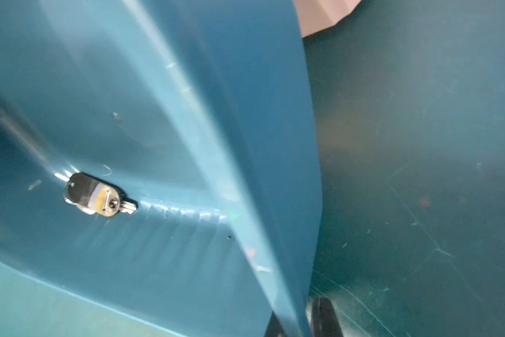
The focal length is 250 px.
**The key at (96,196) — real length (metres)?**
Around 0.051 metres, longest side.

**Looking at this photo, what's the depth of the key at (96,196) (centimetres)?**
17.4 centimetres, roughly.

